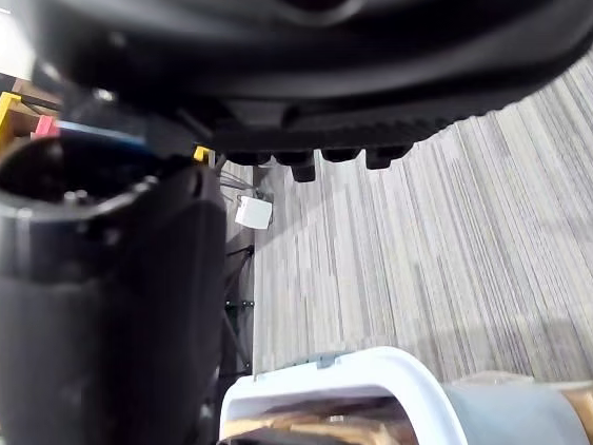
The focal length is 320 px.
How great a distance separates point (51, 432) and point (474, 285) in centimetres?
84.2

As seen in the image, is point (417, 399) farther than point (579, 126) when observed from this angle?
No

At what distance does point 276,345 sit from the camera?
1.418 meters

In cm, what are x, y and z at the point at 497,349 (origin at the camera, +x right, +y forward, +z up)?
(43.1, 67.9, -27.3)

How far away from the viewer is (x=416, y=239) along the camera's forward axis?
899 mm

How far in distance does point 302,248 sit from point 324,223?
0.563 feet

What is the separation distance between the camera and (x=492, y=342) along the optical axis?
68.9cm

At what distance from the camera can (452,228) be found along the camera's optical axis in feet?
2.680

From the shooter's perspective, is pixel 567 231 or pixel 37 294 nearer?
pixel 37 294

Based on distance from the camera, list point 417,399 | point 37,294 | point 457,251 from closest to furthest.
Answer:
point 37,294 → point 417,399 → point 457,251

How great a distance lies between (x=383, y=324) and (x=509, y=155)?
0.553 m

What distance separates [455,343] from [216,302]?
841 mm

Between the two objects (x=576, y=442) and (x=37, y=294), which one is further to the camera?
(x=576, y=442)

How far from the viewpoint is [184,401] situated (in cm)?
6.3

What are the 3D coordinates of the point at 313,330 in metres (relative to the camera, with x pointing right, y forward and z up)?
(0.067, 1.215, -0.422)

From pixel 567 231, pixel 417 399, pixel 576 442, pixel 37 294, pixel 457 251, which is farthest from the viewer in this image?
pixel 457 251

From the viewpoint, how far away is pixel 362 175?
1133 millimetres

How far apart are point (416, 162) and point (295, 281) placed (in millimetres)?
711

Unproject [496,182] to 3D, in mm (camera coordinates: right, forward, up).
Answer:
(467, 744, 90)

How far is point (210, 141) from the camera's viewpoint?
65mm

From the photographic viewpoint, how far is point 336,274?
115.8 cm

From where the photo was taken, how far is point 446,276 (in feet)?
2.647

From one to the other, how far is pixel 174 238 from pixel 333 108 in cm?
3.7
